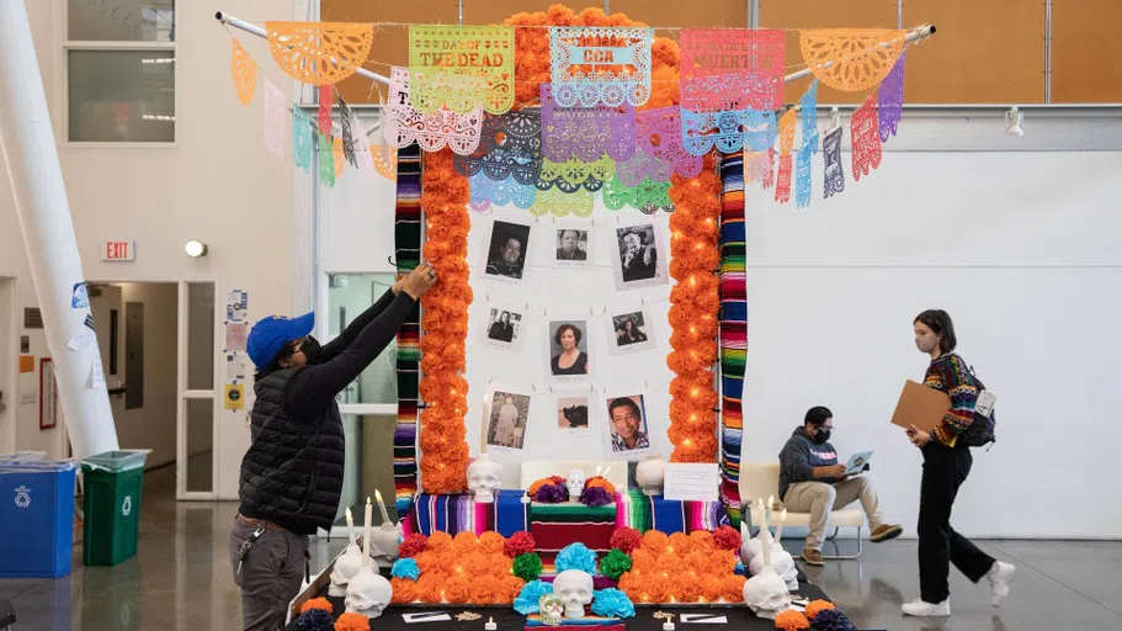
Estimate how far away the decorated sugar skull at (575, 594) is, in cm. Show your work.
Edge pixels: (573, 569), (573, 618)
Physical size ≈ 20.0 cm
Apparent size = 618 - 569 = 49 px
Focal length ≈ 960 px
Distance from the camera = focal length · physical size / apparent size = 960 · 20.0 / 49 = 391.8 cm
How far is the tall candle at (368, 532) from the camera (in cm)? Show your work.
Edge pixels: (368, 498), (368, 567)
Physical size ≈ 29.3 cm
Apparent size = 567 - 498 = 69 px
Distance from the camera = focal length · physical size / apparent size = 960 · 29.3 / 69 = 407.7 cm
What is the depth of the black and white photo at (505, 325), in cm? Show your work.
Edge pixels: (483, 328), (523, 336)
Physical size ≈ 22.3 cm
Apparent size = √((523 - 483)² + (336 - 328)²) = 41 px
Distance from the camera = focal length · physical size / apparent size = 960 · 22.3 / 41 = 522.1 cm
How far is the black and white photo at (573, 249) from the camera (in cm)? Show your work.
Edge pixels: (573, 225), (573, 267)
Physical size ≈ 22.7 cm
Apparent size = 267 - 225 = 42 px
Distance from the camera = focal length · physical size / apparent size = 960 · 22.7 / 42 = 518.9 cm
